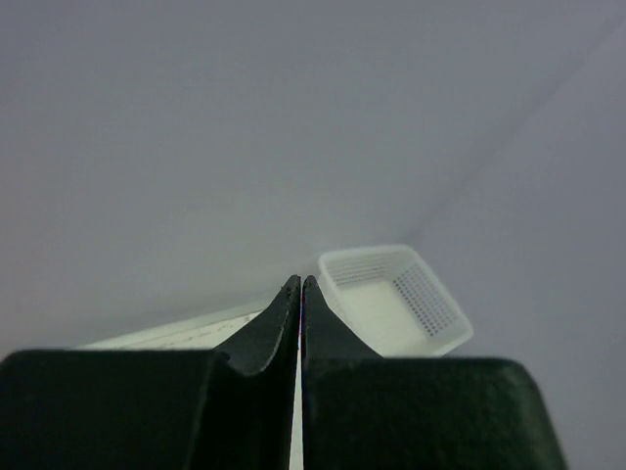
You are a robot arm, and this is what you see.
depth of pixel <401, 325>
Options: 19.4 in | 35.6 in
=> 35.6 in
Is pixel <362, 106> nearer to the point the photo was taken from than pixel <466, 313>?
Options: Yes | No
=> Yes
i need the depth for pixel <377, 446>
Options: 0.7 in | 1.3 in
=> 1.3 in
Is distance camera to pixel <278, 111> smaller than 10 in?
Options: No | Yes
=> No
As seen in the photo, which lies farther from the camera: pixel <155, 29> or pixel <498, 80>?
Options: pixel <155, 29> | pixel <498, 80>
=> pixel <498, 80>
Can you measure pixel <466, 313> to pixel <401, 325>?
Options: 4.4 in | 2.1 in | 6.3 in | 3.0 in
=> 6.3 in
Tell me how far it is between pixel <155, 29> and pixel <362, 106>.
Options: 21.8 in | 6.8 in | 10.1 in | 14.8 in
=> 10.1 in
